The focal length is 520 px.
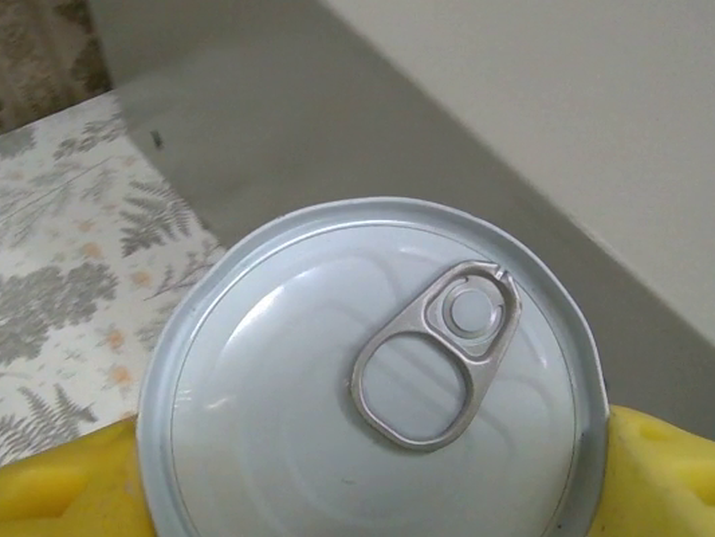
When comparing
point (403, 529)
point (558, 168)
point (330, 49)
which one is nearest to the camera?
point (403, 529)

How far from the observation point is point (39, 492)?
69 millimetres

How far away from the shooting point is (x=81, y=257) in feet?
1.675

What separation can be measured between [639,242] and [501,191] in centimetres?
5.2

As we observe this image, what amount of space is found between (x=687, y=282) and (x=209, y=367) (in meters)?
0.168

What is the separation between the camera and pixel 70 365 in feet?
1.524

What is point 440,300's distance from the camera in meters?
0.087

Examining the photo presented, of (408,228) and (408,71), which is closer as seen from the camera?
(408,228)

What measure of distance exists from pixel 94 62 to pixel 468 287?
24.98 inches

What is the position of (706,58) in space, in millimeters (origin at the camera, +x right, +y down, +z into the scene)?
(170, -102, 243)

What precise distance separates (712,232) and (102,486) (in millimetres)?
210

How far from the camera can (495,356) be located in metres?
0.085

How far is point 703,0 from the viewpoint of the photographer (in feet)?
0.877

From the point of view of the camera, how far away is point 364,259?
0.089 metres

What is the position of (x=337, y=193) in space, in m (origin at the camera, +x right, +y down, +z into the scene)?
(-0.011, -0.042, 0.297)

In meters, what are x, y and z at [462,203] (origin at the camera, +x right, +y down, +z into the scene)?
(0.044, -0.028, 0.220)

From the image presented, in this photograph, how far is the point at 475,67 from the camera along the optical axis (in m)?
0.210

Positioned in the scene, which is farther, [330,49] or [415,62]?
[330,49]

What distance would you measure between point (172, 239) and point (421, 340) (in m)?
0.493

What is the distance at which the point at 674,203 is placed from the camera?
0.194 meters

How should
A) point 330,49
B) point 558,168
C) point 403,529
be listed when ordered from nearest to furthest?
1. point 403,529
2. point 558,168
3. point 330,49

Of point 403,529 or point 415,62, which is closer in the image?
point 403,529

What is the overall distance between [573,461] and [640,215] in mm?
144
